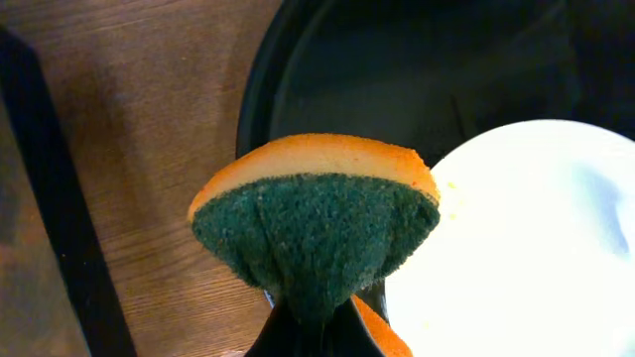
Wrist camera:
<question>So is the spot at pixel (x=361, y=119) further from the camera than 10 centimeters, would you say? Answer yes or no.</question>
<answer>Yes</answer>
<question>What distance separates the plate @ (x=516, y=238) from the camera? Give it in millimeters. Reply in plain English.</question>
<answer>Relative to the camera, the plate @ (x=516, y=238) sits at a depth of 203 millimeters.</answer>
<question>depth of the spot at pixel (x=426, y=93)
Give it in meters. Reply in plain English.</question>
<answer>The range from the camera to the spot at pixel (x=426, y=93) is 0.209 meters.</answer>
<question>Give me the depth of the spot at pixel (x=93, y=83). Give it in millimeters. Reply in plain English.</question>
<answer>The spot at pixel (x=93, y=83) is at a depth of 213 millimeters.</answer>
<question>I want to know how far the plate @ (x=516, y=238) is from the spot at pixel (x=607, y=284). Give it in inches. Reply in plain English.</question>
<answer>As the crow flies, the plate @ (x=516, y=238) to the spot at pixel (x=607, y=284) is 2.6 inches.</answer>
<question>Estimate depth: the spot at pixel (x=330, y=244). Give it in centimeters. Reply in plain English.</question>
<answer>The spot at pixel (x=330, y=244) sits 6.6 centimeters from the camera.</answer>
